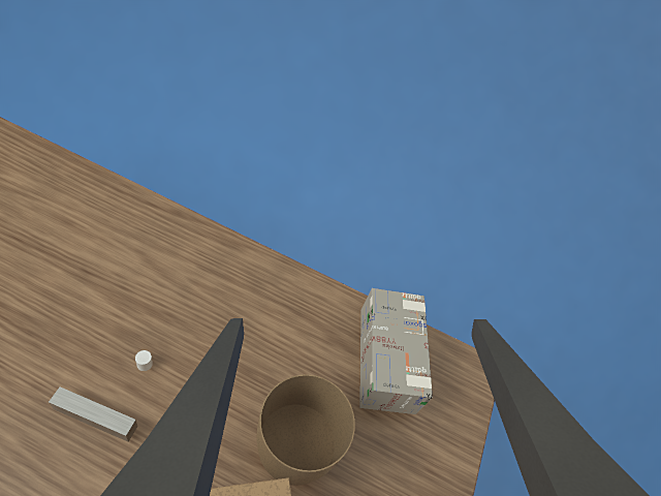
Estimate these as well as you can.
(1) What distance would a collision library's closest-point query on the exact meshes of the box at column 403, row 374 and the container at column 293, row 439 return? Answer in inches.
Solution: 1.5
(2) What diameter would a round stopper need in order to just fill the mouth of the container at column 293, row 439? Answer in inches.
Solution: 3.4
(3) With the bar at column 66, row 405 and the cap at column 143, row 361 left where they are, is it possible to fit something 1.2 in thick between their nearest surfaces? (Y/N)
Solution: Y
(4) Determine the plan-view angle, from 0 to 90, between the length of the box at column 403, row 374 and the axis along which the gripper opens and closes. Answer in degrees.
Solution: 87
